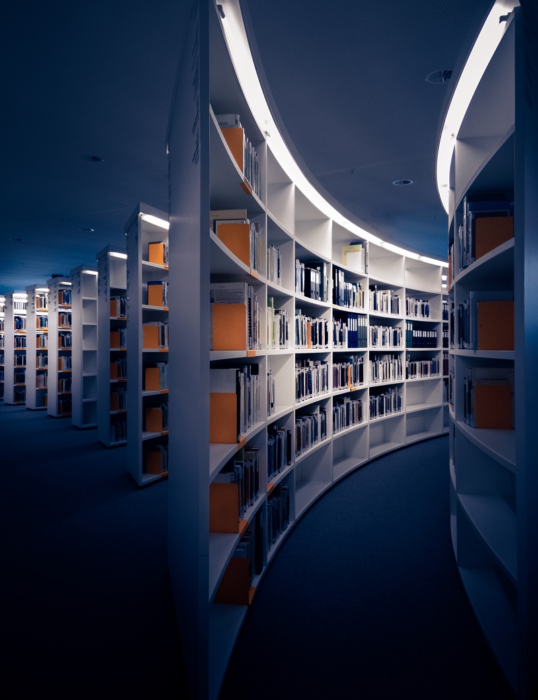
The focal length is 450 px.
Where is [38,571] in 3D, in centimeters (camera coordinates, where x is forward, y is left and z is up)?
(264, 134, -128)

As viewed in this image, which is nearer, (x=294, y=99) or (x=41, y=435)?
(x=294, y=99)

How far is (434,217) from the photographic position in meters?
5.47

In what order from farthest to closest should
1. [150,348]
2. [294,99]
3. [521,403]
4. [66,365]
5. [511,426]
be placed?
[66,365]
[150,348]
[294,99]
[511,426]
[521,403]

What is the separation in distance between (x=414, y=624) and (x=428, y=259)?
17.1 ft

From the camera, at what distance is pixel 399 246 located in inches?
226

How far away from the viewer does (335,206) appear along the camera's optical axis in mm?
3963

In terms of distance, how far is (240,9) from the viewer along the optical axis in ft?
5.95

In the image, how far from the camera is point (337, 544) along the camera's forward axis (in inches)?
118

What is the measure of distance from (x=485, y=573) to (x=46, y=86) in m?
3.96

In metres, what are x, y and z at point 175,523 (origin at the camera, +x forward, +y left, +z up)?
(2.04, 0.42, -0.78)

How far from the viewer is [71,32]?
7.93 feet

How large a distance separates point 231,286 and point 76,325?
20.0 feet

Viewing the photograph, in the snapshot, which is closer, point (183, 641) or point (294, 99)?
point (183, 641)

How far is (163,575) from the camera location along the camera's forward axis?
2564 mm

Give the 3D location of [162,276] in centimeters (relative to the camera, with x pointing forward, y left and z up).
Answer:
(483, 113, 78)

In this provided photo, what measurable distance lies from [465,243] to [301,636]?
2.05 m

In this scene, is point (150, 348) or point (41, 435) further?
point (41, 435)

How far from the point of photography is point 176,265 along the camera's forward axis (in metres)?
1.95

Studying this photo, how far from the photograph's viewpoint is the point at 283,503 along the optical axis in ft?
10.0

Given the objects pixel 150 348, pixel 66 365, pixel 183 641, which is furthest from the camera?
pixel 66 365

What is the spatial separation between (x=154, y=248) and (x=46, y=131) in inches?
52.0

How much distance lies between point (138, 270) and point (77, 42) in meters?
1.97
